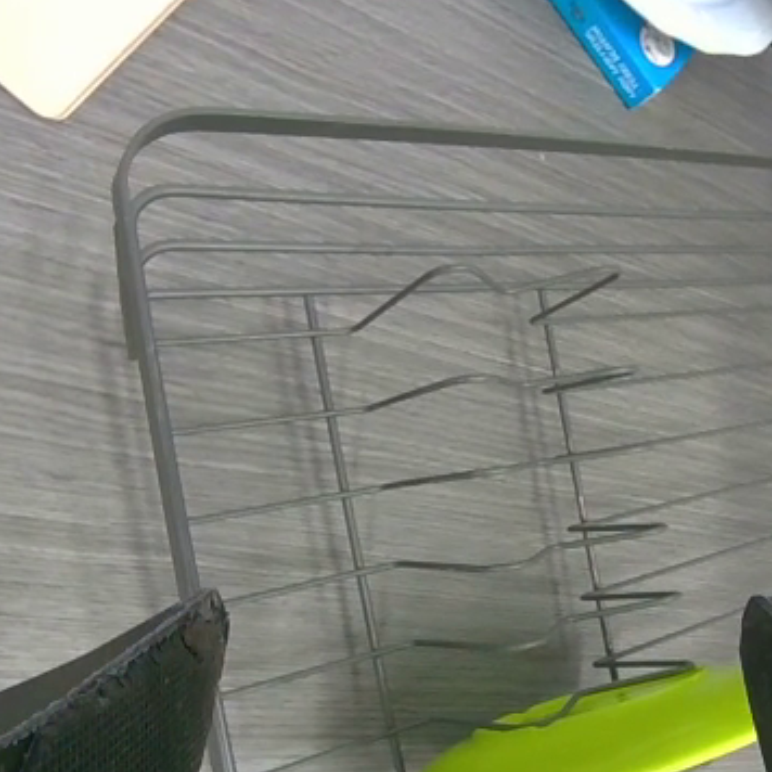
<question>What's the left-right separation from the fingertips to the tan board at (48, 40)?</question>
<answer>Roughly 6.0 inches to the left for the tan board at (48, 40).</answer>
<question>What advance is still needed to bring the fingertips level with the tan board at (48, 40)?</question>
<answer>I'd say 8.9 inches.</answer>
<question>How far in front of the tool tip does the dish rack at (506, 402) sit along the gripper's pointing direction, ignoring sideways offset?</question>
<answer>About 7.9 inches along the axis.</answer>
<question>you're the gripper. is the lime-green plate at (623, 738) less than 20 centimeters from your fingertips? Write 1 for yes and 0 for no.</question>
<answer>1</answer>
